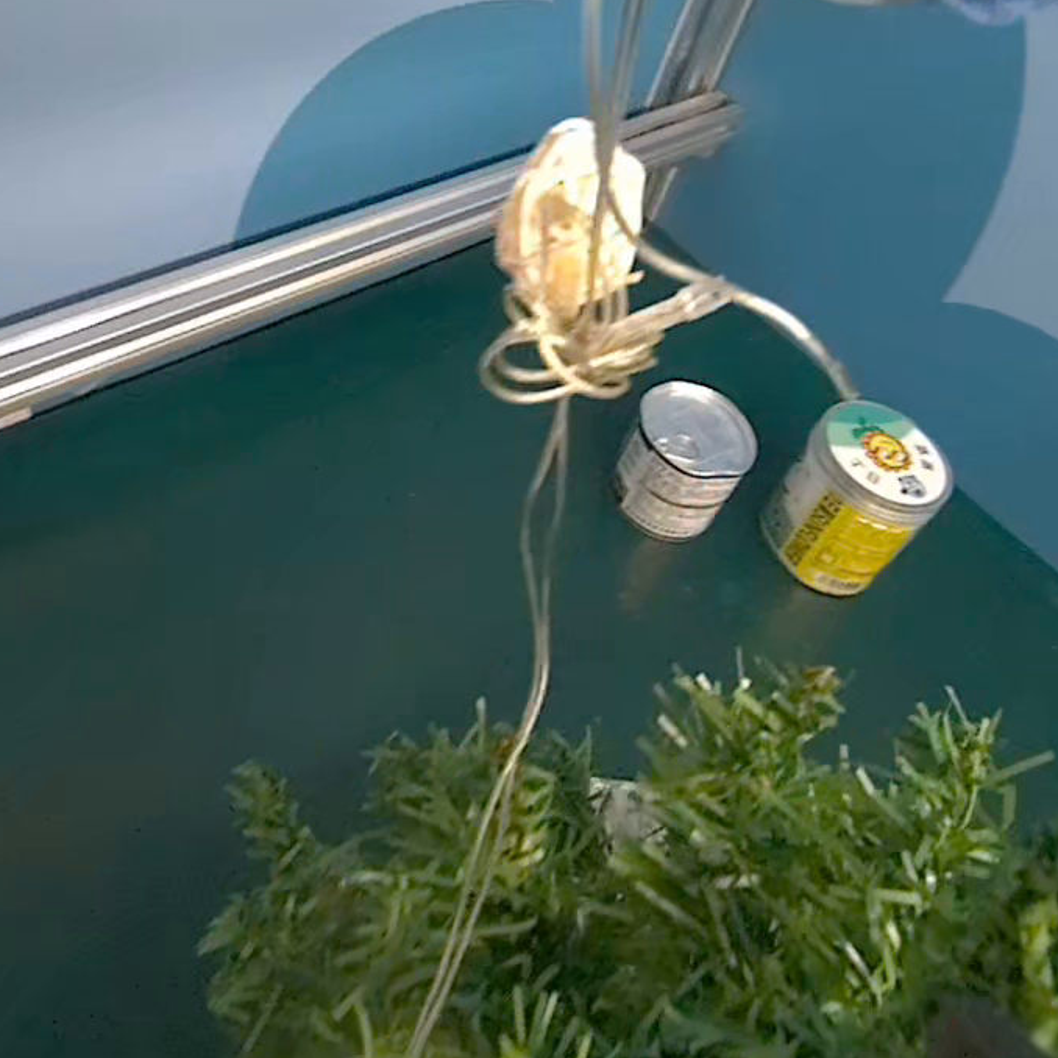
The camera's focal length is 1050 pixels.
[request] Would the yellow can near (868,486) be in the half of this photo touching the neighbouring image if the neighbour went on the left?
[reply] No.
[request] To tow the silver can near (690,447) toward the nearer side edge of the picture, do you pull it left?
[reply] No.
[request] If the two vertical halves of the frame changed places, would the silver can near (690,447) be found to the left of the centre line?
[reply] Yes.
